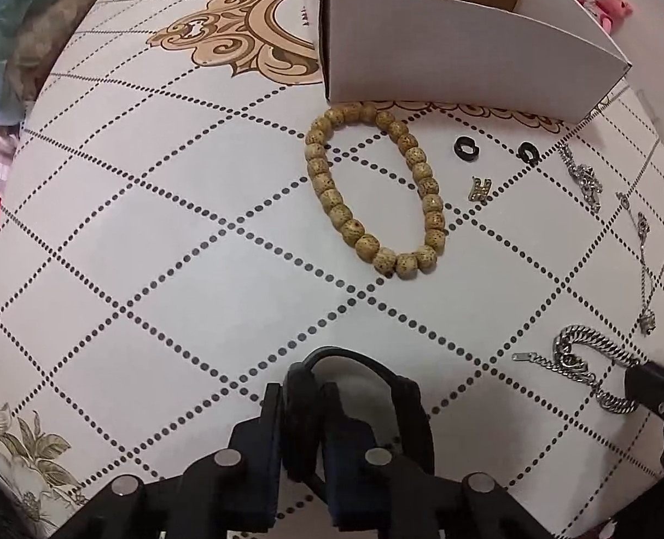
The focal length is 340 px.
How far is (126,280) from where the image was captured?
0.14 metres

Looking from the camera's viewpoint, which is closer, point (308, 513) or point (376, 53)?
point (308, 513)

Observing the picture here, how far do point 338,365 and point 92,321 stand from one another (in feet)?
0.39

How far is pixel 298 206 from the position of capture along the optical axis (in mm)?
147

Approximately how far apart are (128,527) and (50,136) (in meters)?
0.25

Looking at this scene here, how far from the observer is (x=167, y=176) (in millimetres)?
150

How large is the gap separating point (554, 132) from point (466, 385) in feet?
0.56

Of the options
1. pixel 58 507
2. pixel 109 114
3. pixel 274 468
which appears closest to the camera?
pixel 274 468

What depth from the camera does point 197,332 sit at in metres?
0.13

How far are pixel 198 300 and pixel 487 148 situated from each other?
6.47 inches

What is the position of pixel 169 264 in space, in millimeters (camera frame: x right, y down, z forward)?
(-72, -3, 138)

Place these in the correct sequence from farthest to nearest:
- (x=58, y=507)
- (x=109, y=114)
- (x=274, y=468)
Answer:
1. (x=109, y=114)
2. (x=58, y=507)
3. (x=274, y=468)

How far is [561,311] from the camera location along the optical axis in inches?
5.47

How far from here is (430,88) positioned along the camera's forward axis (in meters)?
0.16

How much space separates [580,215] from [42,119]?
370mm

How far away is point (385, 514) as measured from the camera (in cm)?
5.9

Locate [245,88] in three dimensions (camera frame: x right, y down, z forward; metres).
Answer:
(-0.046, -0.104, 0.167)

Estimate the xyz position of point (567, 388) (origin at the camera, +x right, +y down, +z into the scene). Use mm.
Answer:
(119, 54, 129)

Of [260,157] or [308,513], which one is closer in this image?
[308,513]

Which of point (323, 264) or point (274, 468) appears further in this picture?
point (323, 264)

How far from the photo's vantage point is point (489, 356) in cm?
13.2

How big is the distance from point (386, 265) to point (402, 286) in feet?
0.04

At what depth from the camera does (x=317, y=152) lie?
0.485ft
